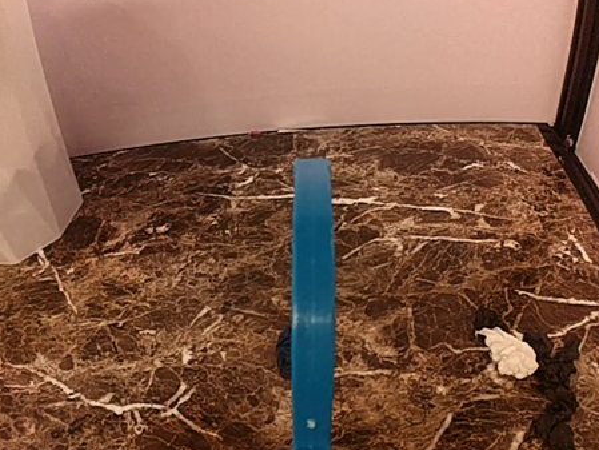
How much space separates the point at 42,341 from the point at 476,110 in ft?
1.92

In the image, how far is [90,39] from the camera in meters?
0.52

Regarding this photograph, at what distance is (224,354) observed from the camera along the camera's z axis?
1.132 ft

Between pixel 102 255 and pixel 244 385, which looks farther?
pixel 102 255

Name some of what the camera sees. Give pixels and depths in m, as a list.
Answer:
- blue brush [312, 315]: 0.080 m

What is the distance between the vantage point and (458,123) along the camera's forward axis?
0.59 metres

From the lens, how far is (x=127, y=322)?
14.94 inches

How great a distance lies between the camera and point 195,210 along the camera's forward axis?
1.581ft

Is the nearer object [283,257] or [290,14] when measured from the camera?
[283,257]

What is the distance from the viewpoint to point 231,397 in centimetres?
31.7

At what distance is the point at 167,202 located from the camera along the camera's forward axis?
19.69 inches

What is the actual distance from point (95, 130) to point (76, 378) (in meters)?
0.39

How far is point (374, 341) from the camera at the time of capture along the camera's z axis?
34.0 centimetres

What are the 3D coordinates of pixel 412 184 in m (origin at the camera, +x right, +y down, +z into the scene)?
(0.119, -0.043, 0.471)

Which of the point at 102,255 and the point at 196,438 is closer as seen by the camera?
the point at 196,438

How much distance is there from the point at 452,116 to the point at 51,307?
540 mm

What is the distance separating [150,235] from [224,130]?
216 millimetres

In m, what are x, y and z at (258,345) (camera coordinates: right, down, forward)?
(-0.033, 0.094, 0.349)
